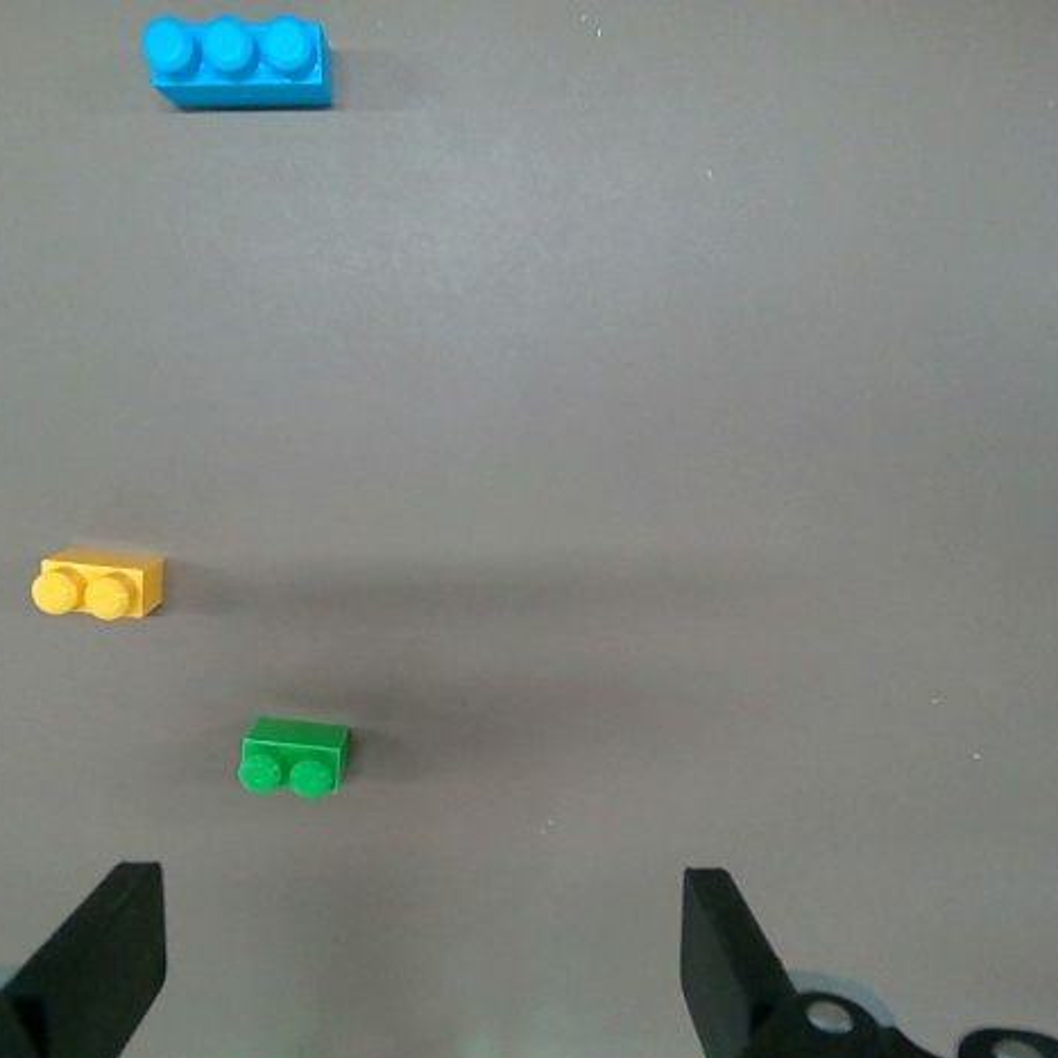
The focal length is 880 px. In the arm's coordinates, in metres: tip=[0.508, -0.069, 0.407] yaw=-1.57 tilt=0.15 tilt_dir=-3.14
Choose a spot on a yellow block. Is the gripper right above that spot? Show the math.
Yellow block: pixel (103, 585)
Where the gripper would land: (465, 502)
Error right in the picture: about -0.218 m
Error up in the picture: about -0.038 m
Picture right, in the arm's axes = (cos(yaw), sin(yaw)) = (cos(-1.57), sin(-1.57)) = (0.001, -1.000)
Picture up, in the arm's axes = (-sin(yaw), cos(yaw)) = (1.000, 0.001)
Move = error right * picture right + error up * picture up = -0.218 * (0.001, -1.000) + (-0.038) * (1.000, 0.001) = (-0.038, 0.218) m
Target = tip + move = (0.508, -0.069) + (-0.038, 0.218) = (0.470, 0.149) m
Length of the move = sqrt((-0.038)^2 + 0.218^2) = 0.221 m
Lined up (within 0.02 m)? 0.221 >= 0.02, so no
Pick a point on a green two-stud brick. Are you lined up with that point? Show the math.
Green two-stud brick: pixel (295, 757)
Where the gripper would land: (465, 502)
Error right in the picture: about -0.112 m
Error up in the picture: about -0.157 m
Picture right, in the arm's axes = (cos(yaw), sin(yaw)) = (cos(-1.57), sin(-1.57)) = (0.001, -1.000)
Picture up, in the arm's axes = (-sin(yaw), cos(yaw)) = (1.000, 0.001)
Move = error right * picture right + error up * picture up = -0.112 * (0.001, -1.000) + (-0.157) * (1.000, 0.001) = (-0.157, 0.112) m
Target = tip + move = (0.508, -0.069) + (-0.157, 0.112) = (0.351, 0.043) m
Length of the move = sqrt((-0.157)^2 + 0.112^2) = 0.193 m
Lined up (within 0.02 m)? 0.193 >= 0.02, so no
